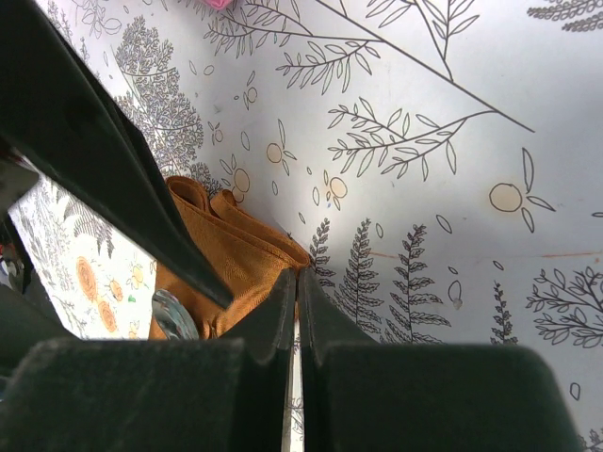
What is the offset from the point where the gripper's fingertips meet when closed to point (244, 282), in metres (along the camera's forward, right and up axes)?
(0.013, -0.024, -0.004)

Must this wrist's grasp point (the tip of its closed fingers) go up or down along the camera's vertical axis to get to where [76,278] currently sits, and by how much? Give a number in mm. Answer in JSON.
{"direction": "down", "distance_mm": 25}

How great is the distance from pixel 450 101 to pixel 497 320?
6.7 cm

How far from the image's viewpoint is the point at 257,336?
0.269 feet

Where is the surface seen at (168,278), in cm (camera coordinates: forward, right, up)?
(20.0, -7.2, -2.6)

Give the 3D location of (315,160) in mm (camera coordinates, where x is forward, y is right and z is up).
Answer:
(141, 5, 27)

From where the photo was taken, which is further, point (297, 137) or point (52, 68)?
point (297, 137)

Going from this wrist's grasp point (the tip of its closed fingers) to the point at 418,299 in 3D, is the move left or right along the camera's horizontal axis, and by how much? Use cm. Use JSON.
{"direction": "right", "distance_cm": 4.1}

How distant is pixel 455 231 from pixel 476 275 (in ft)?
0.049

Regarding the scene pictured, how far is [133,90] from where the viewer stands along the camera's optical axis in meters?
0.212

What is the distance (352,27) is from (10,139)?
0.333ft

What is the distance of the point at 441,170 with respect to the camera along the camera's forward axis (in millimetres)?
113

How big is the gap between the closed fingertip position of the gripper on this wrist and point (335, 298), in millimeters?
17

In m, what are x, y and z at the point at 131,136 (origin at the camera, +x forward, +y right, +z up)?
(0.129, -0.060, 0.033)

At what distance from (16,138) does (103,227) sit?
222 mm

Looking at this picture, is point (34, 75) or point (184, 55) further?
point (184, 55)

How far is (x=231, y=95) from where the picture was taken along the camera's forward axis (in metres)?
0.163

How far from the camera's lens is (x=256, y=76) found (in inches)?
5.96

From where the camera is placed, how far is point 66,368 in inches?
1.29

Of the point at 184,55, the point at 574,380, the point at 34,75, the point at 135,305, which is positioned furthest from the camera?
the point at 135,305

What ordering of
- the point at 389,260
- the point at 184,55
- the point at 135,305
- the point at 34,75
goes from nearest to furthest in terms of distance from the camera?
the point at 34,75
the point at 389,260
the point at 184,55
the point at 135,305

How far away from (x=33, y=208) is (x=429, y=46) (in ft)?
1.353

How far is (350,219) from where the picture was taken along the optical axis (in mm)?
137

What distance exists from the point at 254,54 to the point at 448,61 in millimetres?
79

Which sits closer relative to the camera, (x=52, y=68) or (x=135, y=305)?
(x=52, y=68)

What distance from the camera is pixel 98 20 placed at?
220 mm

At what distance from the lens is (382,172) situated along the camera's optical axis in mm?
125
